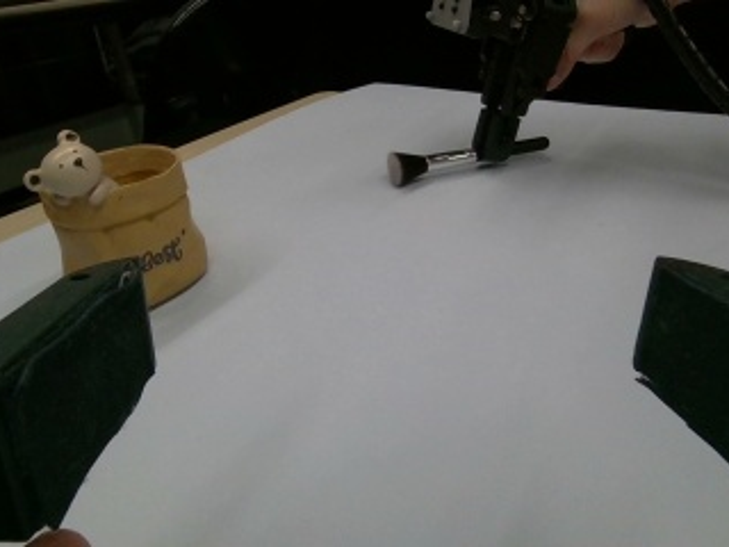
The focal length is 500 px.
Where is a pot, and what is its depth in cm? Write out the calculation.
Position in the image: (133, 224)
Endpoints: (90, 147), (161, 302)
Size in pixels = √((161 - 90)² + (302 - 147)²) = 170 px
Real size ≈ 9.6 cm
Distance = focal length · real size / size in pixels = 500 · 9.6 / 170 = 28.2 cm
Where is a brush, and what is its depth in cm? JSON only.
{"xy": [429, 162], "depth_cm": 41.7}
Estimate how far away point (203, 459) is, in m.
0.21
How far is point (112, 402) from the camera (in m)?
0.08
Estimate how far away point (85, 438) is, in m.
0.07
